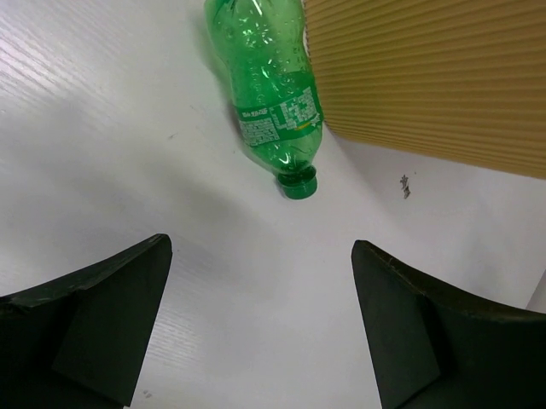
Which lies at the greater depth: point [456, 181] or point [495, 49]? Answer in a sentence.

In this photo, of point [456, 181] and point [495, 49], the more distant one is point [456, 181].

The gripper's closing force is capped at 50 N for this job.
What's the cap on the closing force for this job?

50 N

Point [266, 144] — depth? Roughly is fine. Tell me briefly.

Point [266, 144] sits 239 millimetres from the camera.

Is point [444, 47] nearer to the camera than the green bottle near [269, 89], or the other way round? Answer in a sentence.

Between the green bottle near [269, 89] and point [444, 47], the one more in the foreground is point [444, 47].

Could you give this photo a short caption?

Green bottle beside a ridged tan object

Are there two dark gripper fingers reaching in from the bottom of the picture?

Yes, two dark fingers come in from the lower left and lower right.

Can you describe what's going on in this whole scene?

A green plastic bottle with a green label and cap lies on a pale, shiny surface. A tan object with a ridged face fills the upper right corner, and two dark gripper fingers reach in from the bottom corners.

